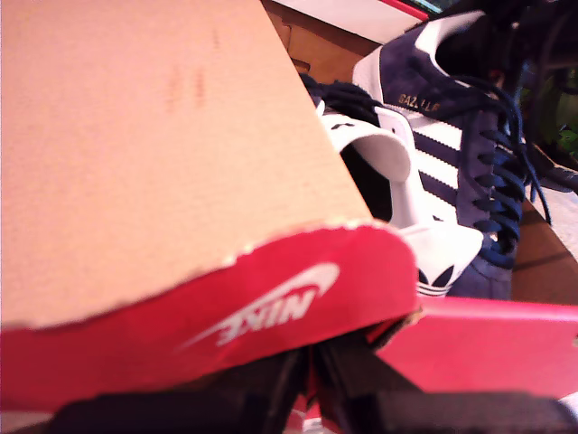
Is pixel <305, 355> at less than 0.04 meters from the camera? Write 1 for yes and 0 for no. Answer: 0
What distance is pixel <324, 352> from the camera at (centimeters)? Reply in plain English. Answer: The camera sees pixel <324, 352> at a depth of 9.9 centimeters.
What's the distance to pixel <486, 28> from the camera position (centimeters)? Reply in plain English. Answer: From the viewpoint of this photo, pixel <486, 28> is 28.6 centimeters away.
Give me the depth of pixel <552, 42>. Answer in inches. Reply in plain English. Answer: From where the picture was taken, pixel <552, 42> is about 10.1 inches away.
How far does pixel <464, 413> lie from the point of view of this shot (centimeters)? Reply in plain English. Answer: The z-distance from the camera to pixel <464, 413> is 5.3 centimeters.
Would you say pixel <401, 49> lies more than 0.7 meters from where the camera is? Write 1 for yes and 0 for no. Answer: 0
